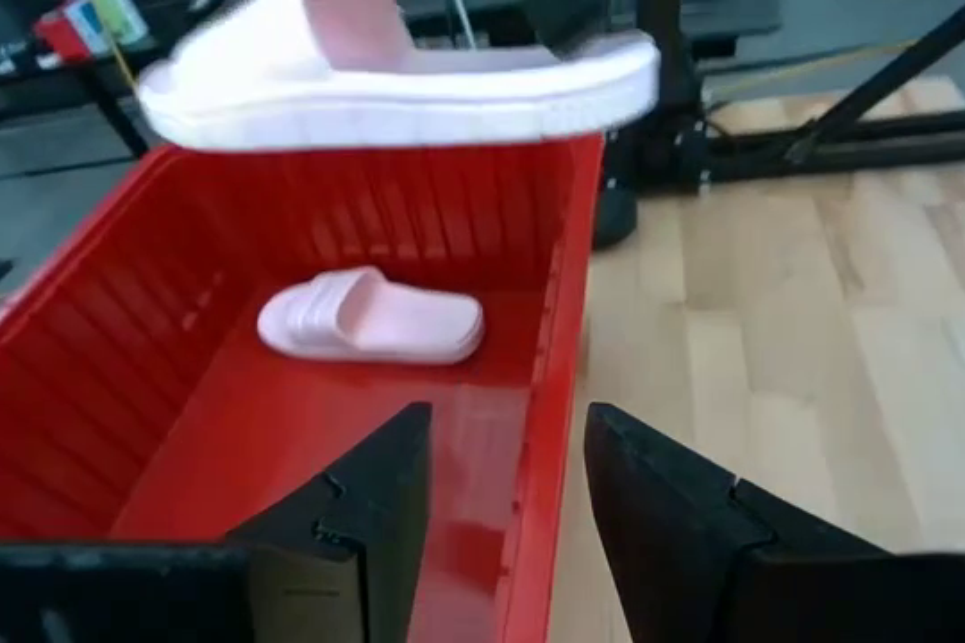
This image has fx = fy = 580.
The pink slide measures 10 centimeters across.
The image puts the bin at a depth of 54 centimeters.
